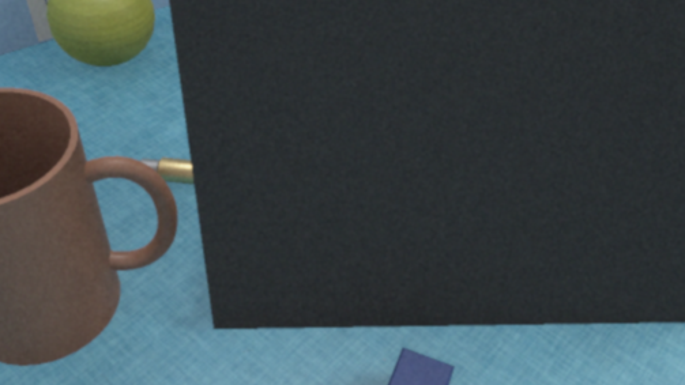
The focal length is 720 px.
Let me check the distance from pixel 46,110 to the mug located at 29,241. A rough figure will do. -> 67 mm
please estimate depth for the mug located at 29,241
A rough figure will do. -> 301 mm
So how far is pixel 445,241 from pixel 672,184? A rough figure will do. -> 101 mm
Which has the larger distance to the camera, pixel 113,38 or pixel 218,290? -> pixel 113,38
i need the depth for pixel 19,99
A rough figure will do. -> 333 mm
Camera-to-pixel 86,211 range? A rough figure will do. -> 326 mm
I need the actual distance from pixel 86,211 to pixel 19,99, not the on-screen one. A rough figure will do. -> 62 mm
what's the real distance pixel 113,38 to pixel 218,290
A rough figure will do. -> 228 mm
